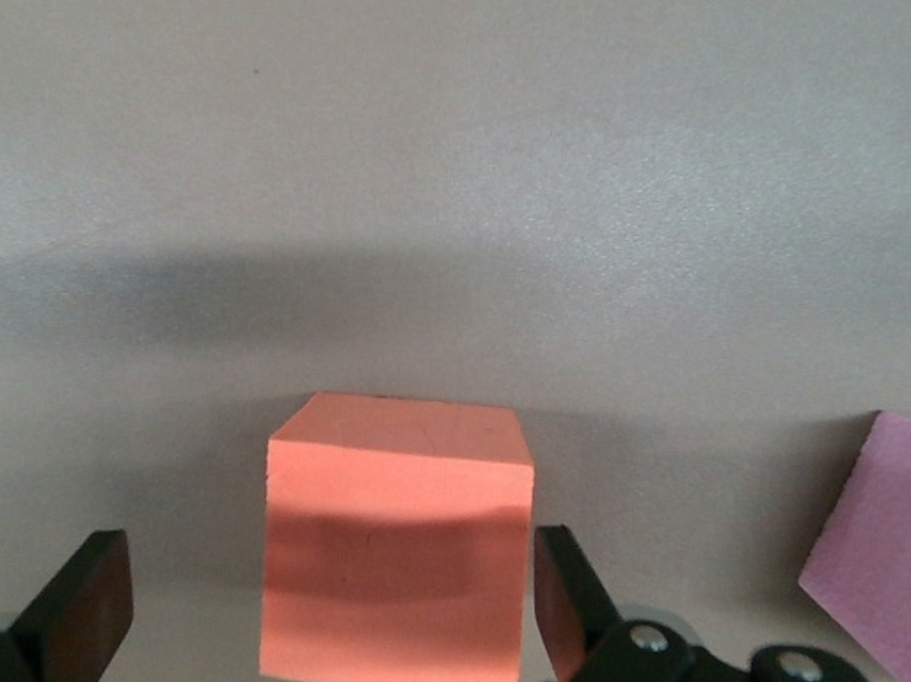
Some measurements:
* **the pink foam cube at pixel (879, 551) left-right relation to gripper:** right
